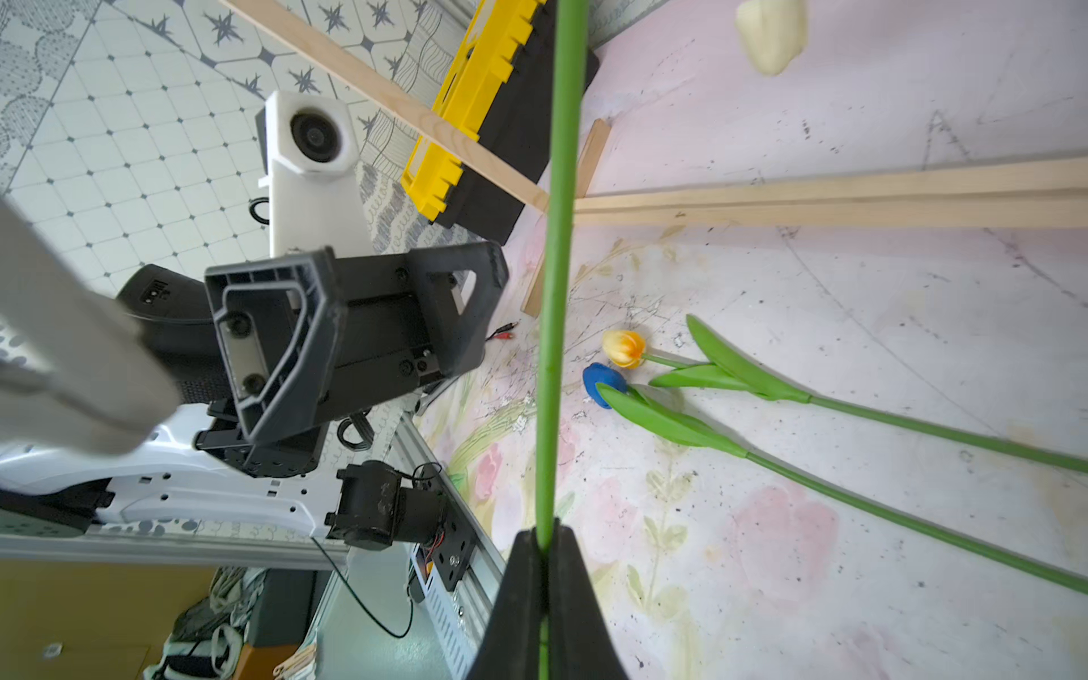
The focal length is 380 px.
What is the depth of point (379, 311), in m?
0.193
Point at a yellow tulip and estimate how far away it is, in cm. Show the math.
Location: (621, 343)
Edge pixels: (602, 349), (645, 349)
Apparent size = 645 − 602 = 43 px
Real size ≈ 3.9 cm
Depth = focal length × real size / apparent size = 380 × 3.9 / 43 = 34.5 cm
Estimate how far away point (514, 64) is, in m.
0.551
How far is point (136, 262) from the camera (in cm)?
56.0
